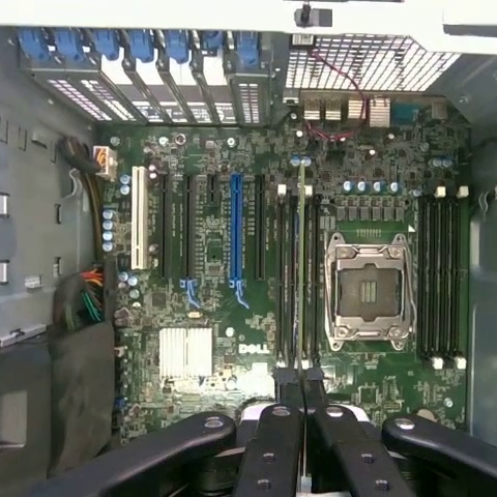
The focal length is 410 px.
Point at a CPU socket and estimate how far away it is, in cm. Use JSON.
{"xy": [369, 302], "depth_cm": 35.8}
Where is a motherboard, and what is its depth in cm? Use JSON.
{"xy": [284, 245], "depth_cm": 35.7}
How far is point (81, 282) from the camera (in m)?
0.297
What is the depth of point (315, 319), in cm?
35.6
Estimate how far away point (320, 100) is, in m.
0.339
